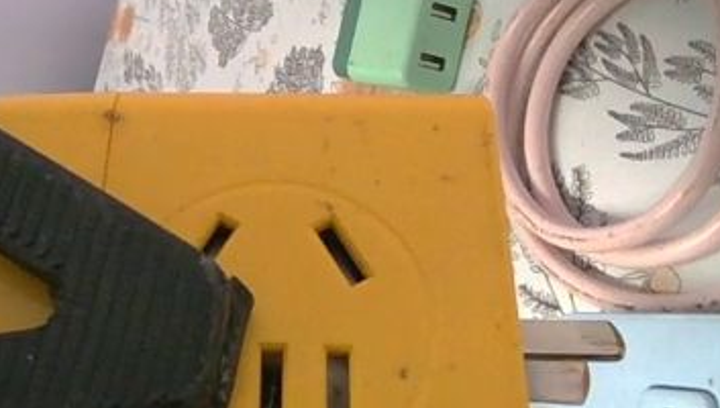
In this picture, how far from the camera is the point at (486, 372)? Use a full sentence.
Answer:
The point at (486, 372) has a depth from the camera of 3.5 inches.
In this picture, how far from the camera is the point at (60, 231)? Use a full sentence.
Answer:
The point at (60, 231) has a depth from the camera of 3.2 inches.
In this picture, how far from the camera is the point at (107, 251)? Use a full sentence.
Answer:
The point at (107, 251) has a depth from the camera of 3.2 inches.
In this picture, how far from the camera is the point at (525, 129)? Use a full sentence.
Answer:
The point at (525, 129) has a depth from the camera of 11.4 inches.
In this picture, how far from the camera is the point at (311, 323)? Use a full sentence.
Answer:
The point at (311, 323) has a depth from the camera of 3.5 inches.
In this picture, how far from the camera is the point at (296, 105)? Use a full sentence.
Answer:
The point at (296, 105) has a depth from the camera of 4.0 inches.
